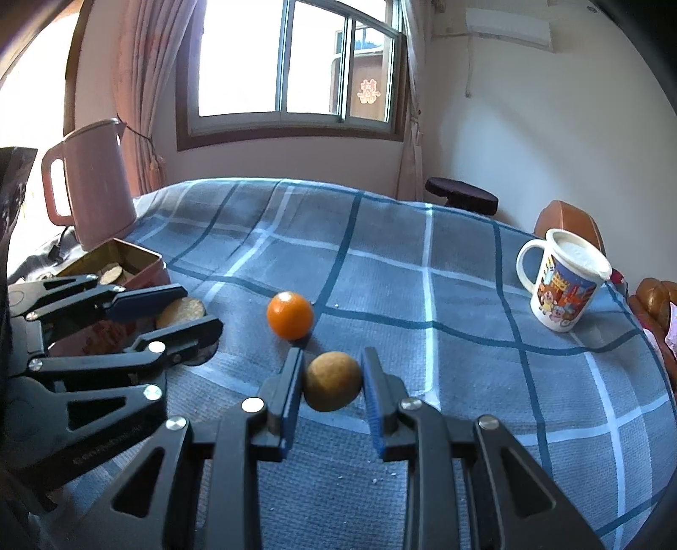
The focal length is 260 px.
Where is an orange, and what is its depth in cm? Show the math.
Location: (290, 315)
Endpoints: (282, 292), (298, 340)
Size in pixels = sqrt((298 - 282)^2 + (340 - 292)^2) = 51 px
Physical size ≈ 3.9 cm
Distance = focal length * physical size / size in pixels = 260 * 3.9 / 51 = 19.9 cm
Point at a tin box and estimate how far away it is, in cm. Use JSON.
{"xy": [140, 258], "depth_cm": 23.4}
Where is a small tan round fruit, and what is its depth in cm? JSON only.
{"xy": [333, 387], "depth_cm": 10.1}
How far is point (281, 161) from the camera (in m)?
1.330
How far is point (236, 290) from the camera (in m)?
0.240
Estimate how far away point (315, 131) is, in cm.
137.7
